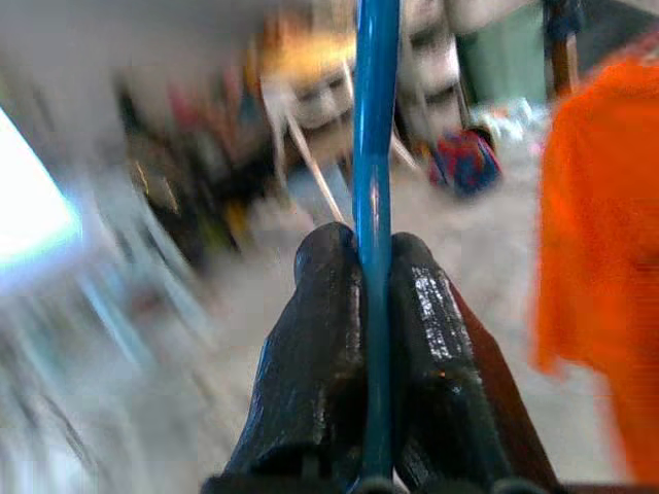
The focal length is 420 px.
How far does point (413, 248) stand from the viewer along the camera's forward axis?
8.4cm

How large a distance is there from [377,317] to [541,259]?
418mm

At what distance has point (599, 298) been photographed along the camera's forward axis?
0.430 metres

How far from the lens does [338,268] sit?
0.248 feet

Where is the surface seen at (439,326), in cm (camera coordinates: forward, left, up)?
(6.4, -1.7, -1.3)

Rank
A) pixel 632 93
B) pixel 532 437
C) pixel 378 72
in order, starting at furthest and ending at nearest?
pixel 632 93
pixel 378 72
pixel 532 437

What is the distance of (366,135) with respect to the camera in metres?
0.092

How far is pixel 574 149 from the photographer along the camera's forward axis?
0.382 m

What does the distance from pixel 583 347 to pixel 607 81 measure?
0.907 feet

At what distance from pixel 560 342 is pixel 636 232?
0.141 m

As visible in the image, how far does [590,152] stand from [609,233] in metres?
0.086

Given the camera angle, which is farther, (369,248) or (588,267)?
(588,267)

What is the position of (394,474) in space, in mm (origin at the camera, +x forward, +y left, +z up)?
(68, -11, -38)

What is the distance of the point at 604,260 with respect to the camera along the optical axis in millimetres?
417

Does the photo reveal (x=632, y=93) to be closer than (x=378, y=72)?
No

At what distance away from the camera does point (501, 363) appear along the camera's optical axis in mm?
64

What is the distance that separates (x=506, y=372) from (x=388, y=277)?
0.026 meters

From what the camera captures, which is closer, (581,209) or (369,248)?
(369,248)

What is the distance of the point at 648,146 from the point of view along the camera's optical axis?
1.222ft

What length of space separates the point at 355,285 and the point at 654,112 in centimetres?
41.7

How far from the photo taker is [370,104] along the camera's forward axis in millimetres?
90

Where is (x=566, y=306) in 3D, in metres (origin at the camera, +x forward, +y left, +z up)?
(0.442, -0.255, -0.068)

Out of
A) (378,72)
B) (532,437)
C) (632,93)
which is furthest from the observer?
(632,93)
